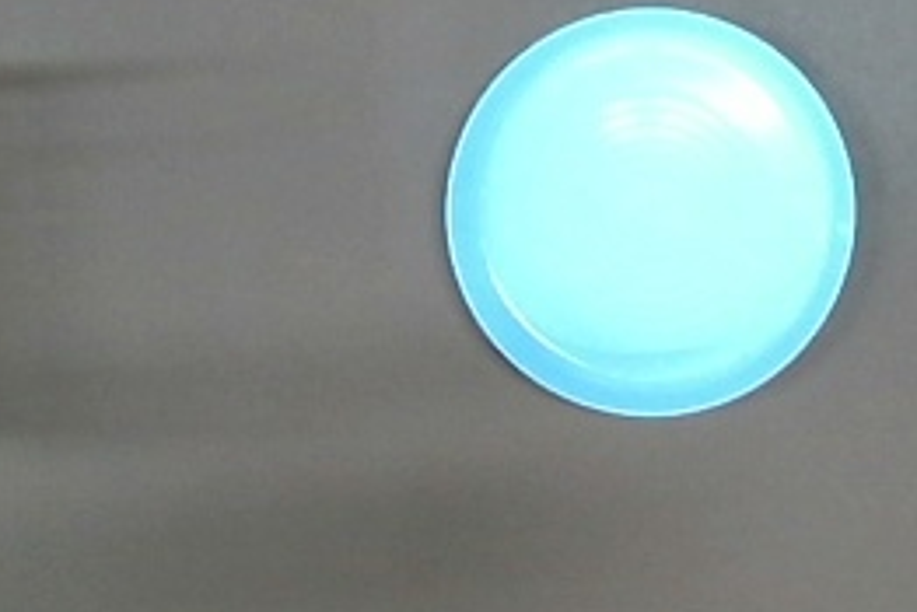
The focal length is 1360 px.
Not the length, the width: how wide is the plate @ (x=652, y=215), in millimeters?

Somewhere near 189 mm.

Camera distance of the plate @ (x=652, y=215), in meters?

Estimated at 0.628 m.

